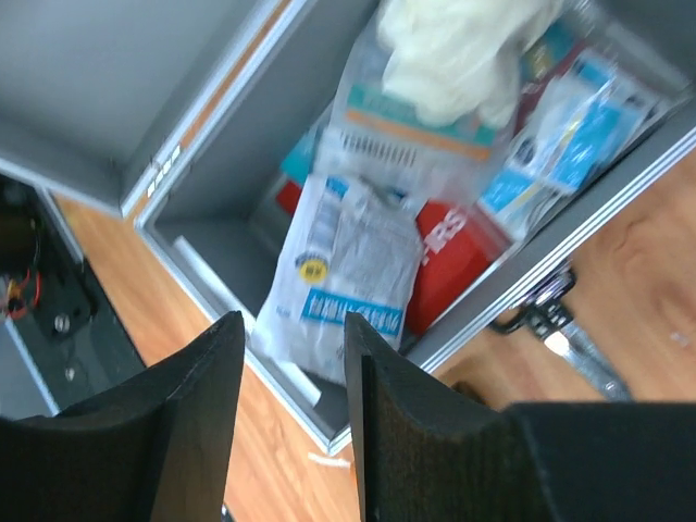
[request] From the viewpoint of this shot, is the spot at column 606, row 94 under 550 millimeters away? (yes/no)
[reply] yes
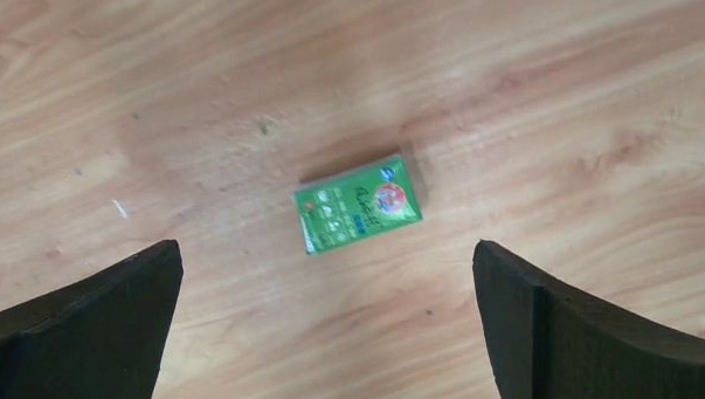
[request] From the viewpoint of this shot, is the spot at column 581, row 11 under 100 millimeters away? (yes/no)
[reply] no
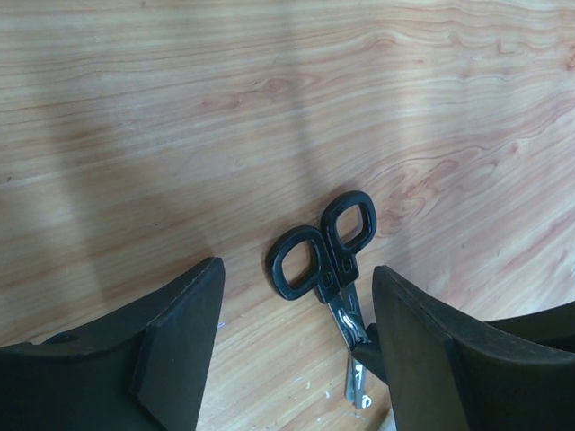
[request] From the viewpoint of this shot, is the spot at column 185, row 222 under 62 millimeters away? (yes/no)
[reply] no
